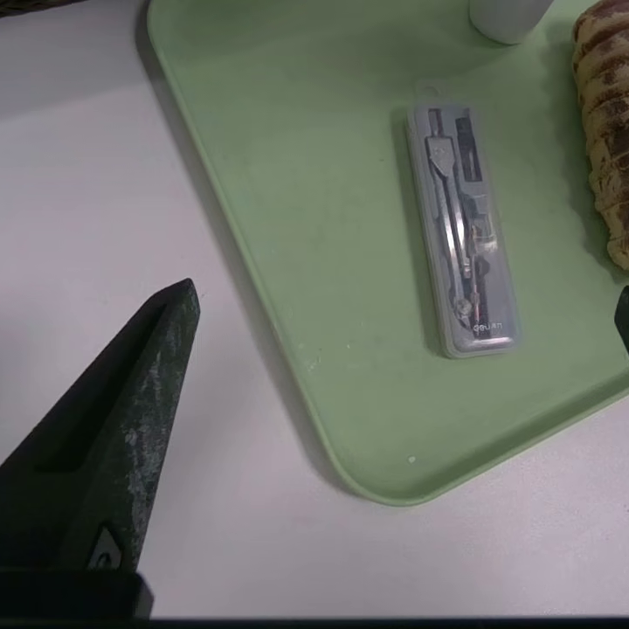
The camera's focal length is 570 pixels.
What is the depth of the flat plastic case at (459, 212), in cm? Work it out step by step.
Real size: about 12.0 cm
Endpoints: (441, 104), (483, 351)
Apparent size = sqrt((483 - 441)^2 + (351 - 104)^2) = 251 px
Distance from the camera = focal length * real size / apparent size = 570 * 12.0 / 251 = 27.3 cm
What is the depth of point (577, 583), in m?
0.252
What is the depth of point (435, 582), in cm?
23.9
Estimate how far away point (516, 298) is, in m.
0.272
